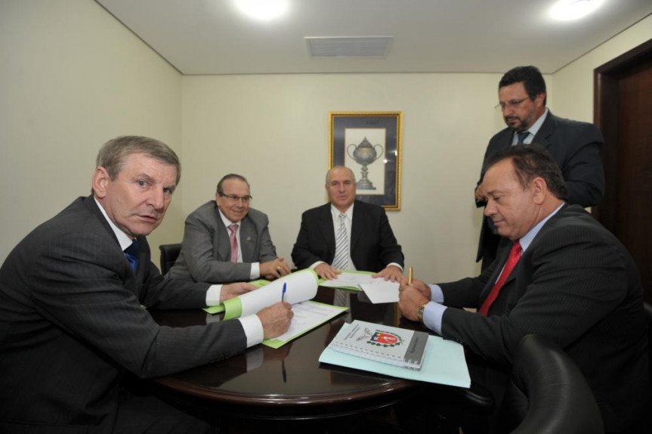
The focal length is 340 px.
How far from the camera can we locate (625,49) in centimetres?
270

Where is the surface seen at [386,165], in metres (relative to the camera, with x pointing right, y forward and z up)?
(0.66, 3.67, 0.56)

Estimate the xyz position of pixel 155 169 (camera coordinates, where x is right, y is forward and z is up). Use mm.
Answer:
(-569, 1124, 157)

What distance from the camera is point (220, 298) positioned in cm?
145

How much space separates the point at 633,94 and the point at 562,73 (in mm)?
816

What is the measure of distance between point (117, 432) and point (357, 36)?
2.93 metres

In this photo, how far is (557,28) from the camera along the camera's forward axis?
8.71 ft

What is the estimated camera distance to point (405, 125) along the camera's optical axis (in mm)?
3641

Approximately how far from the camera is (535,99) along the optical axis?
79.0 inches

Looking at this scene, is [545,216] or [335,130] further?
[335,130]

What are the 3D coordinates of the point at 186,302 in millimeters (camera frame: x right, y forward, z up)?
(-585, 1410, -355)

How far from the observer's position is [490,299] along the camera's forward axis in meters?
1.36

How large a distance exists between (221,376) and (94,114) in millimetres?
2299

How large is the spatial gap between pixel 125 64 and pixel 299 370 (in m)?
2.84

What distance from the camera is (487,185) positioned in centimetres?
130

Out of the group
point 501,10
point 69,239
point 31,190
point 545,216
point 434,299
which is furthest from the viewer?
point 501,10

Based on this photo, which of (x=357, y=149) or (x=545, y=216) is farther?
(x=357, y=149)

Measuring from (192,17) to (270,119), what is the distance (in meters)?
1.32

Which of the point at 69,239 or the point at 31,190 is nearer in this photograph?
the point at 69,239

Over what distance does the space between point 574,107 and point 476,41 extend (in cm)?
127

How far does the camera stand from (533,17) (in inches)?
98.2

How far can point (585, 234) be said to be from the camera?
0.96m

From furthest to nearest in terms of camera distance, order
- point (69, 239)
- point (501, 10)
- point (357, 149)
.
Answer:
point (357, 149)
point (501, 10)
point (69, 239)
